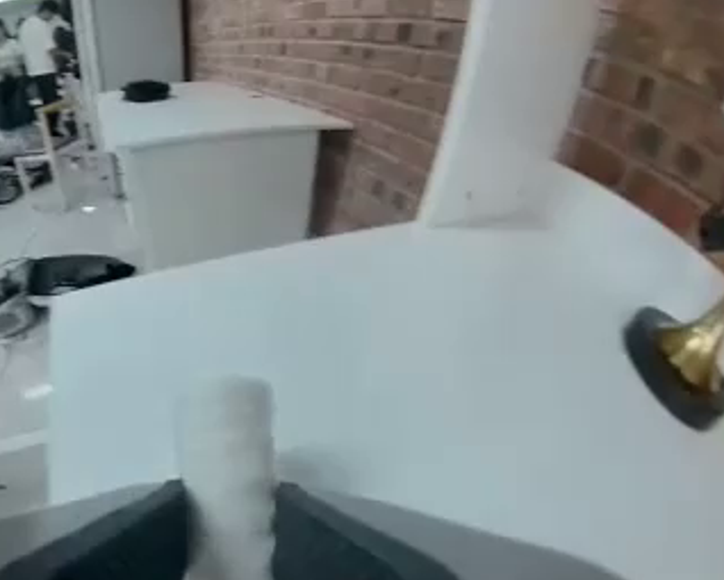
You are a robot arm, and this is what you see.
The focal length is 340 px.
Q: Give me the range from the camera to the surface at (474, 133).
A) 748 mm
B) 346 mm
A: B
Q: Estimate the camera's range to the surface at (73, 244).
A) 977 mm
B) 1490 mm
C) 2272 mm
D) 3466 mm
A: B
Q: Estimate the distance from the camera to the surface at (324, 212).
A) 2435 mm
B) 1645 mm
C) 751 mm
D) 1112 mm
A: D
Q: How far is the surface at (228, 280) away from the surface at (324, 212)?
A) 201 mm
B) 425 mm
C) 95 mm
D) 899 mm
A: D
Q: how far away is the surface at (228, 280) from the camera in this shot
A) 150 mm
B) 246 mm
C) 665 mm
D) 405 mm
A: B
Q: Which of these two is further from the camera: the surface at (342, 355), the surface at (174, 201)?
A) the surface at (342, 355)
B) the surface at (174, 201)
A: B
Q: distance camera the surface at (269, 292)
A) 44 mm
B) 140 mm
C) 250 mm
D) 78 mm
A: C
